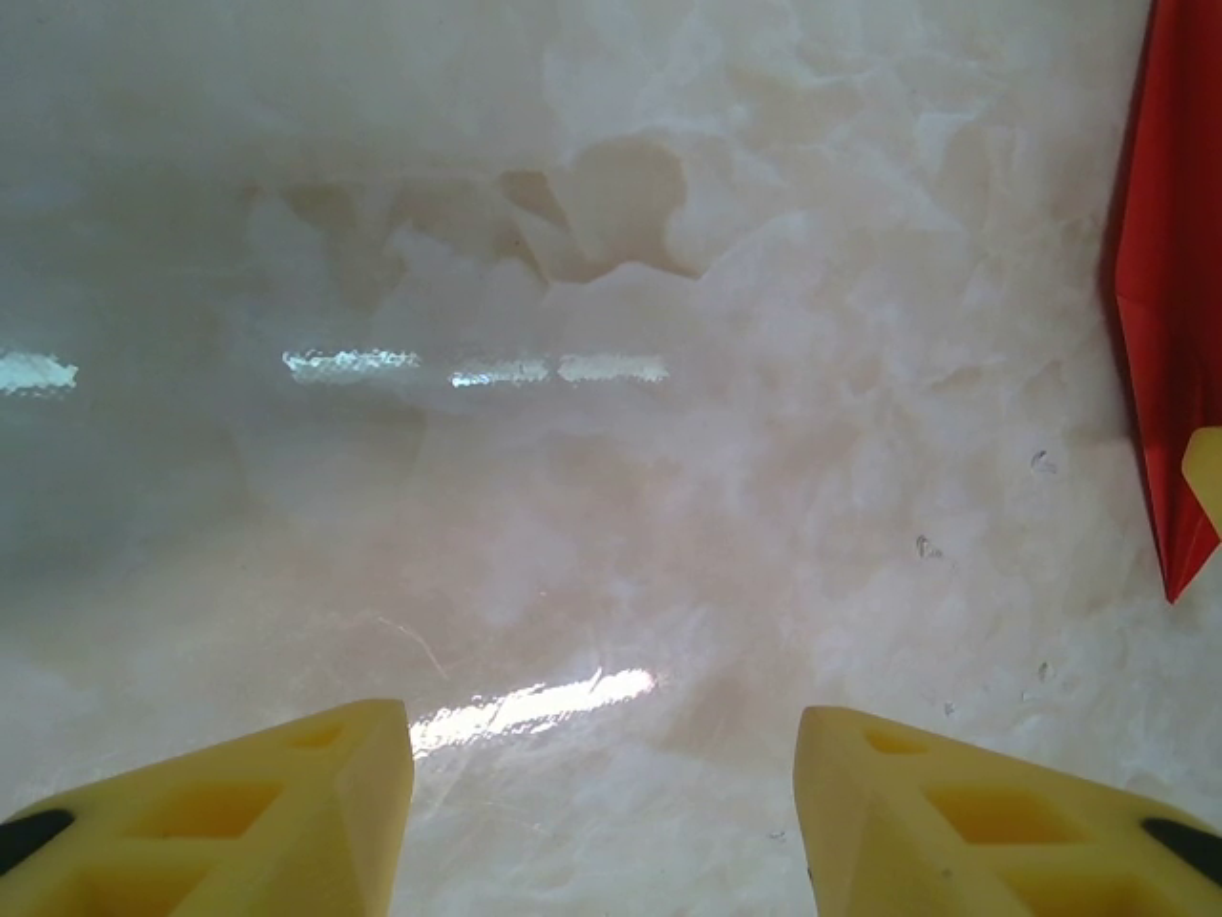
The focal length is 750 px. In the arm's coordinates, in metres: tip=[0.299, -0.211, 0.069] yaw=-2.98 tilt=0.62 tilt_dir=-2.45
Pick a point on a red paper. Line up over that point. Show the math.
Red paper: at (1163, 325)
Going straight down, the gripper lands at: (446, 604)
Error right in the picture ≈ 0.223 m
Error up in the picture ≈ 0.056 m
Picture right, in the arm's axes = (cos(yaw), sin(yaw)) = (cos(-2.98), sin(-2.98)) = (-0.987, -0.161)
Picture up, in the arm's axes = (-sin(yaw), cos(yaw)) = (0.161, -0.987)
Move = error right × picture right + error up × picture up = 0.223 × (-0.987, -0.161) + 0.056 × (0.161, -0.987) = (-0.211, -0.091) m
Goal = tip + move = (0.299, -0.211) + (-0.211, -0.091) = (0.088, -0.302) m
Length of the move = √((-0.211)² + (-0.091)²) = 0.230 m
Lined up already (within 0.02 m)? 0.230 ≥ 0.02, so no
